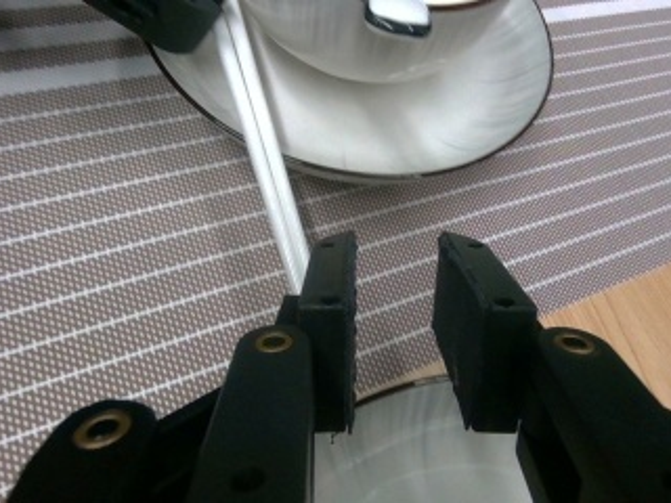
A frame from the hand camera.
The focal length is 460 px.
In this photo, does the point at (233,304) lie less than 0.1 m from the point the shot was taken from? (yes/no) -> no
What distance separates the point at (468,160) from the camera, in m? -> 0.170 m
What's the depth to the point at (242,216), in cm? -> 17.6 cm
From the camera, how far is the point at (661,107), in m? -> 0.251 m
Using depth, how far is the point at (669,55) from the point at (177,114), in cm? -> 29.2 cm
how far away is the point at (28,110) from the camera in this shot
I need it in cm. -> 17.7 cm
